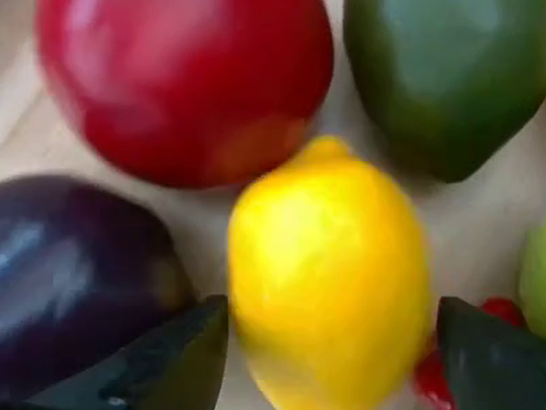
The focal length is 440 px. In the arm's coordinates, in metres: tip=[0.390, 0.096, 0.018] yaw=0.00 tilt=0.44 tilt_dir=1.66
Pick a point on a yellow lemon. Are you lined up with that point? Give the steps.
Yellow lemon: pixel (326, 301)
Where the gripper would land: (338, 313)
Error right in the picture: about -0.003 m
Error up in the picture: about 0.004 m
Picture right, in the arm's axes = (cos(yaw), sin(yaw)) = (cos(0.00), sin(0.00)) = (1.000, 0.000)
Picture up, in the arm's axes = (-sin(yaw), cos(yaw)) = (0.000, 1.000)
Move = error right * picture right + error up * picture up = -0.003 * (1.000, 0.000) + 0.004 * (0.000, 1.000) = (-0.003, 0.004) m
New position = tip + move = (0.390, 0.096) + (-0.003, 0.004) = (0.387, 0.100) m
Distance to move = sqrt((-0.003)^2 + 0.004^2) = 0.005 m
Lined up (within 0.02 m)? 0.005 < 0.02, so yes
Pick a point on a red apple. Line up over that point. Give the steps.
Red apple: pixel (184, 75)
Where the gripper would land: (338, 313)
Error right in the picture: about -0.031 m
Error up in the picture: about 0.049 m
Picture right, in the arm's axes = (cos(yaw), sin(yaw)) = (cos(0.00), sin(0.00)) = (1.000, 0.000)
Picture up, in the arm's axes = (-sin(yaw), cos(yaw)) = (0.000, 1.000)
Move = error right * picture right + error up * picture up = -0.031 * (1.000, 0.000) + 0.049 * (0.000, 1.000) = (-0.031, 0.049) m
New position = tip + move = (0.390, 0.096) + (-0.031, 0.049) = (0.359, 0.145) m
Distance to move = sqrt((-0.031)^2 + 0.049^2) = 0.058 m
Lined up before moving (within 0.02 m)? 0.058 >= 0.02, so no
